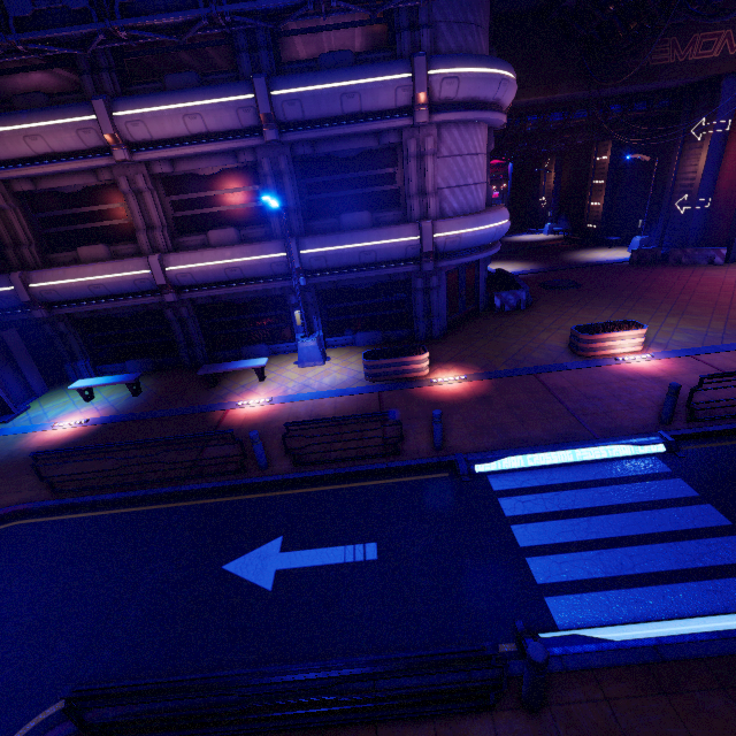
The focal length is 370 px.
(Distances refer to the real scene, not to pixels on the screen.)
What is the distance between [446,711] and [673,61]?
27.8m

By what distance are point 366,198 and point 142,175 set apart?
7.78 metres

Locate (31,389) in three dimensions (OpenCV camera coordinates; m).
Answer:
(-13.30, 0.84, 14.55)

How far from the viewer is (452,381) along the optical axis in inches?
473

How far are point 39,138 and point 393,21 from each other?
11.7m

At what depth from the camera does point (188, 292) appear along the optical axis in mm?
14039

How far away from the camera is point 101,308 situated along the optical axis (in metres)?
14.2

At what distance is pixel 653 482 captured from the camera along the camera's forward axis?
24.9 feet

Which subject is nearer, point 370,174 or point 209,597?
point 209,597

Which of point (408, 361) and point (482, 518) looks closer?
point (482, 518)

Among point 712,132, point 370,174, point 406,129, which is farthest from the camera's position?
point 712,132

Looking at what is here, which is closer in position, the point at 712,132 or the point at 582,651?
the point at 582,651

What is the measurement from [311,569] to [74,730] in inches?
139

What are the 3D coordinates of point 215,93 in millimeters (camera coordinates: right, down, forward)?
(-4645, -8361, 11219)

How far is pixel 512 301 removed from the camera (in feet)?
57.7

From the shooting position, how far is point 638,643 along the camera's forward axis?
493 cm

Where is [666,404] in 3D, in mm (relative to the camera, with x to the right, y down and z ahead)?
(7070, 858, 8719)

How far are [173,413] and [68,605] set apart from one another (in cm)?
635

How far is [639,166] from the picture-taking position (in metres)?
26.3

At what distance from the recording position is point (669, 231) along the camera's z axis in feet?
77.7

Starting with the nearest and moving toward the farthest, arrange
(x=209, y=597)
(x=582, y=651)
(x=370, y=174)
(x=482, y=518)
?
1. (x=582, y=651)
2. (x=209, y=597)
3. (x=482, y=518)
4. (x=370, y=174)

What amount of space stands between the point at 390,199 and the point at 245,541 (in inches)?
477

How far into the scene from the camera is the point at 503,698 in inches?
180
